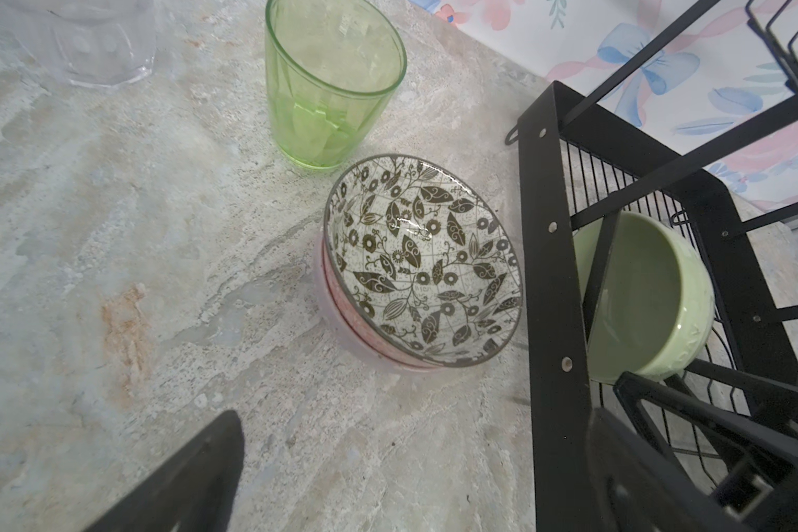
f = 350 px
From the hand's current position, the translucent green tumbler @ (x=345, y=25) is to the left.
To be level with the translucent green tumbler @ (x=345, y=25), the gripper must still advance 21 cm.
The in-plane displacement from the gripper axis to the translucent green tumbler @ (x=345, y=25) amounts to 4 cm to the left and 9 cm up.
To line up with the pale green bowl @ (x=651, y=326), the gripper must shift right.
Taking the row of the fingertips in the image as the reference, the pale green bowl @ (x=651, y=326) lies above it.
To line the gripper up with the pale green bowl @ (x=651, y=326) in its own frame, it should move 15 cm to the right and 6 cm down.
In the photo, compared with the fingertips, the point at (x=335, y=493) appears lower.
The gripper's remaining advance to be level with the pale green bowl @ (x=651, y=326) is 11 cm.
